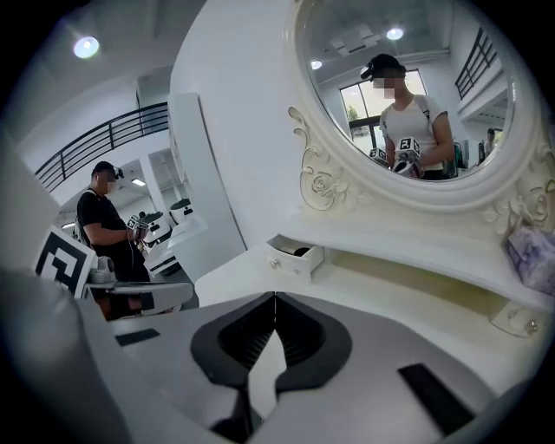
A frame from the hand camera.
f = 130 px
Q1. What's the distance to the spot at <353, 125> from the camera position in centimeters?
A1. 22 centimetres

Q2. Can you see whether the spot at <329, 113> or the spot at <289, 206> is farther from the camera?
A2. the spot at <289, 206>

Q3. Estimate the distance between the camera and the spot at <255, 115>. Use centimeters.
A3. 43 centimetres

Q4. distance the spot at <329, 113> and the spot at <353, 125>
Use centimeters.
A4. 6 centimetres

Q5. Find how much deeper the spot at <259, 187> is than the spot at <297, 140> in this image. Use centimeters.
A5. 27 centimetres

